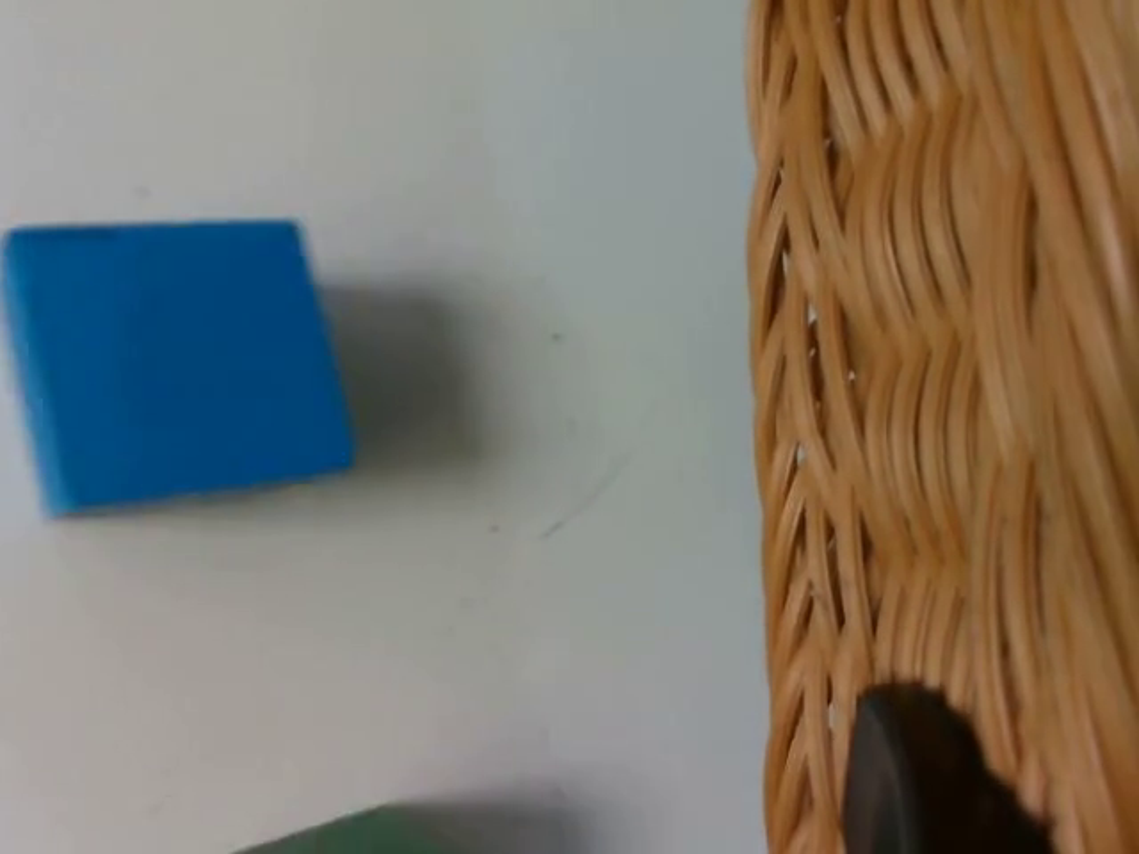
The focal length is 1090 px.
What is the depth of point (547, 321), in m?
0.297
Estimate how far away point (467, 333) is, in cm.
28.5
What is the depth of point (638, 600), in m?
0.301
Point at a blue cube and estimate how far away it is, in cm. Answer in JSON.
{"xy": [171, 365], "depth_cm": 19.6}
